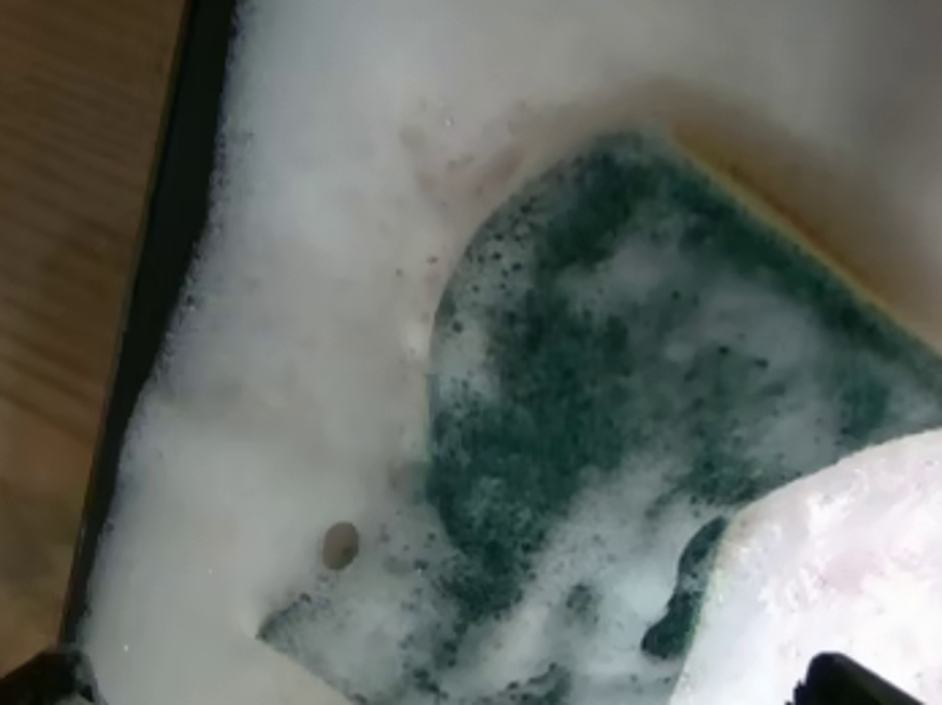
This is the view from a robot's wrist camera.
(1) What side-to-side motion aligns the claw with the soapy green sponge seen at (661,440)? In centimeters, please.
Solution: right: 3.9
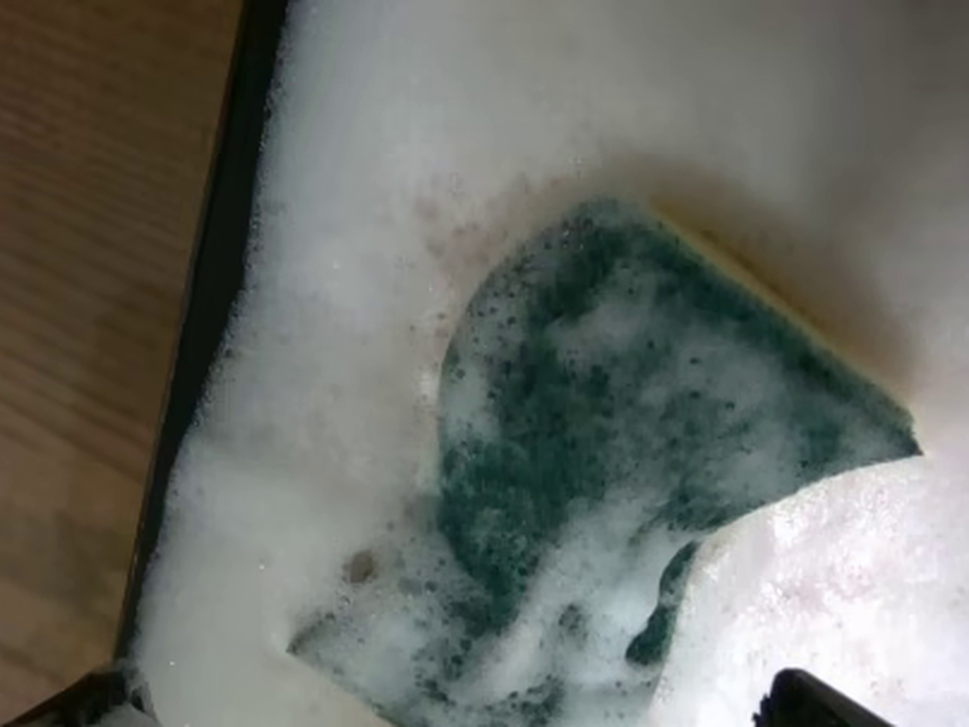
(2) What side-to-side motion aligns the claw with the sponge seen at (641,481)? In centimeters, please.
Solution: right: 4.0
